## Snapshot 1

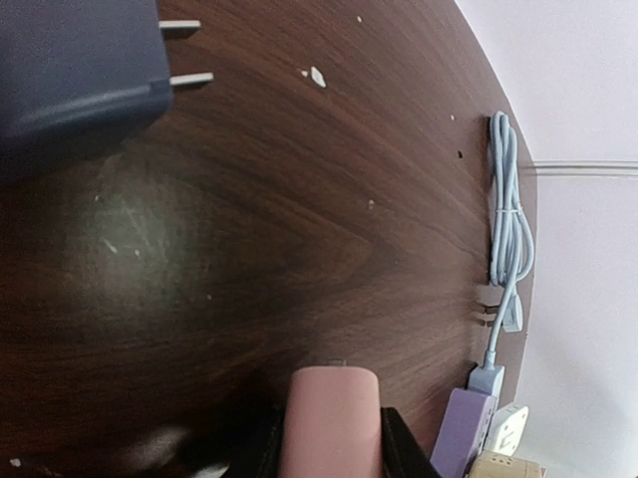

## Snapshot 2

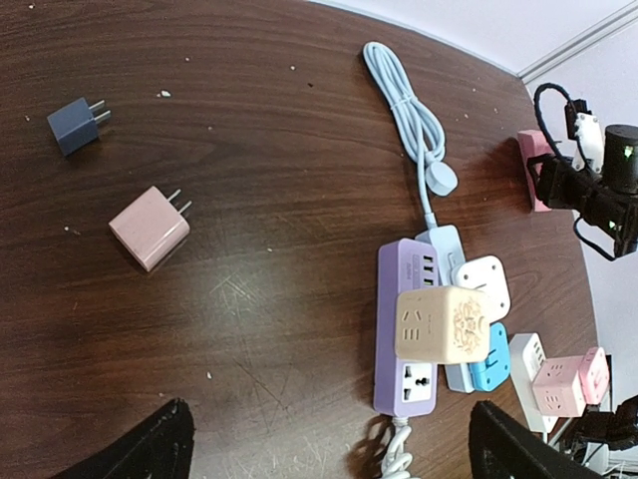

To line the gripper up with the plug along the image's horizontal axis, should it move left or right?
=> left
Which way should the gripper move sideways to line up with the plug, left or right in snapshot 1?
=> right
